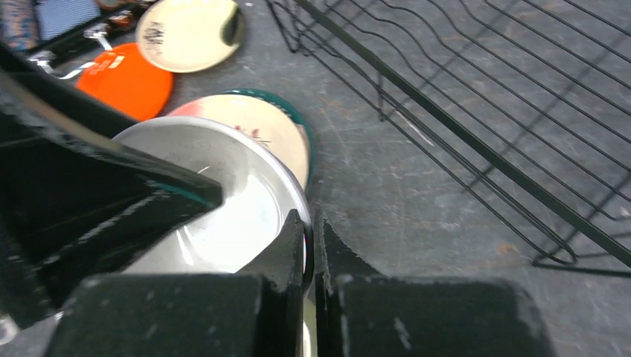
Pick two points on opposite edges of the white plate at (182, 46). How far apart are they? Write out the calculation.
True size ≈ 15.0 cm
Edge pixels: (136, 36), (242, 36)
Apparent size = 242 − 136 = 106 px
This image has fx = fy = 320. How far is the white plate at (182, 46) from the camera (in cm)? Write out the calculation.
Depth = focal length × true size / apparent size = 320 × 15.0 / 106 = 45.3 cm
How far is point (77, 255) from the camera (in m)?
0.117
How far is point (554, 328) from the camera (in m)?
0.308
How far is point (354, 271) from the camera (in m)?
0.079
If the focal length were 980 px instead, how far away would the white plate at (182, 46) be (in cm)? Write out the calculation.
Depth = focal length × true size / apparent size = 980 × 15.0 / 106 = 138.7 cm
